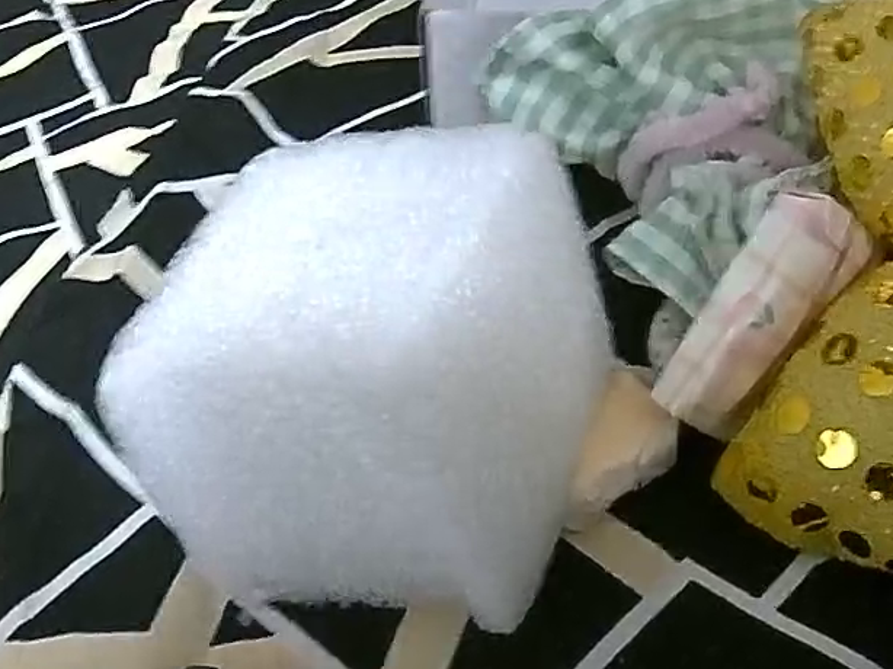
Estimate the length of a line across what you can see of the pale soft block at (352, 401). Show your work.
Real size ≈ 7.4 cm
Opposite edges: (325, 600), (389, 133)
Size in the image = √((389 - 325)² + (600 - 133)²) = 471 px
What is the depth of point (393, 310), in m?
0.139
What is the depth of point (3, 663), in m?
0.155
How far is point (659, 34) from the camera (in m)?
0.204
